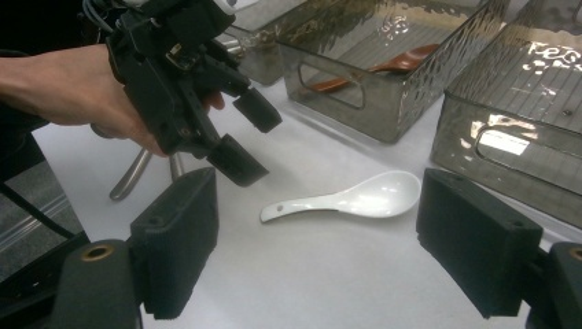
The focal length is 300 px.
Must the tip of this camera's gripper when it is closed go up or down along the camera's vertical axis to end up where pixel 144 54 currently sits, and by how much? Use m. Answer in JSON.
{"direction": "up", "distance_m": 0.075}

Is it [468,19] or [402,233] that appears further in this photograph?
[468,19]

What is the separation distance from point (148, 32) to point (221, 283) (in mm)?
183

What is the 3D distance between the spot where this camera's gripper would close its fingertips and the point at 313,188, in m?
0.166

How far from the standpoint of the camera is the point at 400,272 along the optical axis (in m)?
0.216

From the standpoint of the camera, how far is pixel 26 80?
0.200 m

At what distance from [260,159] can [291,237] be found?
9.7 cm

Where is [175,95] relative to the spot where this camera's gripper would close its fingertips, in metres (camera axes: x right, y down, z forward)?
(-0.079, -0.052, 0.070)

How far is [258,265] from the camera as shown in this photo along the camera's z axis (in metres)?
0.236

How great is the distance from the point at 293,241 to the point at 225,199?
0.081 metres

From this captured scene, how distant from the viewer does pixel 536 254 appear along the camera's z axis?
2.55 inches

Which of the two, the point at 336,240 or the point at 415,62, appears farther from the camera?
the point at 415,62

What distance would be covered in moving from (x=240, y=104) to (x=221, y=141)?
0.078 metres

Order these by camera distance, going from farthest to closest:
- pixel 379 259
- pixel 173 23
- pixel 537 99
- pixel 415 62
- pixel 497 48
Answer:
pixel 415 62 > pixel 537 99 > pixel 497 48 > pixel 379 259 > pixel 173 23

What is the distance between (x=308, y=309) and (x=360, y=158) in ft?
0.483

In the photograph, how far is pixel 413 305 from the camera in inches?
7.89

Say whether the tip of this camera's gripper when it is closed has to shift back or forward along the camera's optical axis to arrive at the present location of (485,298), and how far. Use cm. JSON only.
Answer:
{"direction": "back", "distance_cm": 4.1}

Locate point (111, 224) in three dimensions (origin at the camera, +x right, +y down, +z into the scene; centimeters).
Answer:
(-17.2, 5.6, 28.7)

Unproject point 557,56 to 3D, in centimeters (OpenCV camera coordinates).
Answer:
(31.0, -12.6, 34.3)

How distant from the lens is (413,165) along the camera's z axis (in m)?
0.276

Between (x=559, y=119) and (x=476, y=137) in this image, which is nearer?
(x=476, y=137)

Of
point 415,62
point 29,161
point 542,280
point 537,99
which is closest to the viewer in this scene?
point 542,280

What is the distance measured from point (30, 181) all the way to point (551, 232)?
1792mm

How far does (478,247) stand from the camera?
7.2 centimetres

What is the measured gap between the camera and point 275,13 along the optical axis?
0.526 m

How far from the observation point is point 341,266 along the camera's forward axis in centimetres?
22.5

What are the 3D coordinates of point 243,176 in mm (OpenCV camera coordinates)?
(-32, 7, 209)
